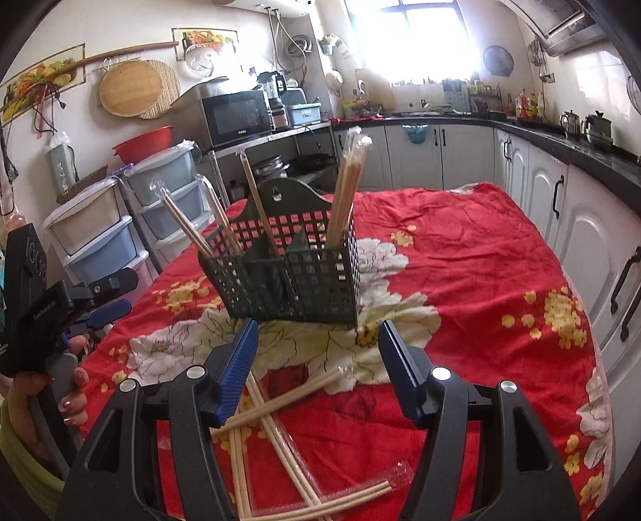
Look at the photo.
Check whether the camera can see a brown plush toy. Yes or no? No
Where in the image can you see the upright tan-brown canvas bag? Not visible
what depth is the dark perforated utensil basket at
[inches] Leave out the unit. 9.8
